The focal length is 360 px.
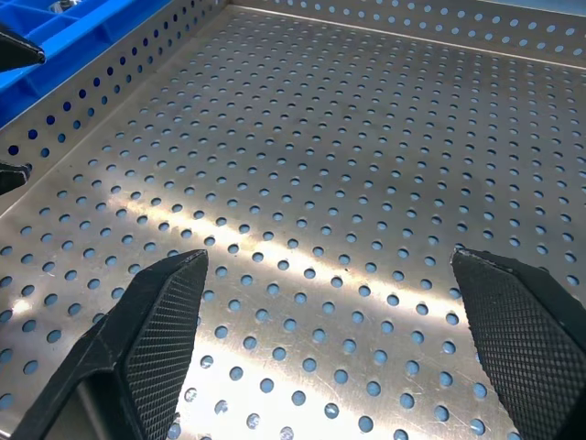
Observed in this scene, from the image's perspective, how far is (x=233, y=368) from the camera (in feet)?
0.614

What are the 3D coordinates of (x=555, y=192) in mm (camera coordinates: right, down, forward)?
(197, -19, 265)

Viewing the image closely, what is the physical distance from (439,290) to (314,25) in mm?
336

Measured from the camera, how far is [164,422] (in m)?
0.070

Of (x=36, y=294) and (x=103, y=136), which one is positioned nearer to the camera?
(x=36, y=294)

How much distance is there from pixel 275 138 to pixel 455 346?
19.4 cm

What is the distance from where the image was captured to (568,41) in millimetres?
361

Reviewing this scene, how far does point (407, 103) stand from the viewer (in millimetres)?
324

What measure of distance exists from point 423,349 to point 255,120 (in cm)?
21.4

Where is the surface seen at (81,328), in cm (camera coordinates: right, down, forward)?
(-11.1, 5.9, 19.6)

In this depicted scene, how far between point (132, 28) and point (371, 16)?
0.252 metres

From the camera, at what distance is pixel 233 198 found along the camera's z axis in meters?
0.254

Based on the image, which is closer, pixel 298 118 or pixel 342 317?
pixel 342 317

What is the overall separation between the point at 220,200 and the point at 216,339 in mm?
97

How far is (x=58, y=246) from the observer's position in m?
0.227

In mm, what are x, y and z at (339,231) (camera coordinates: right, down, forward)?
(34, 8, 238)

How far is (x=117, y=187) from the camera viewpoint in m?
0.259

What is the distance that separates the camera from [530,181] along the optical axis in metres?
0.270

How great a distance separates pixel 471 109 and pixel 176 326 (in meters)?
0.330

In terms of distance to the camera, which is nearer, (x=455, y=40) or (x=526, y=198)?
(x=526, y=198)

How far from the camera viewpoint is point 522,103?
0.331m

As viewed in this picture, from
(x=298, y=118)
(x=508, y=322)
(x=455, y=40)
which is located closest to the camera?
(x=508, y=322)

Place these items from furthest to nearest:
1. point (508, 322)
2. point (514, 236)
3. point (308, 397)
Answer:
point (514, 236) → point (308, 397) → point (508, 322)
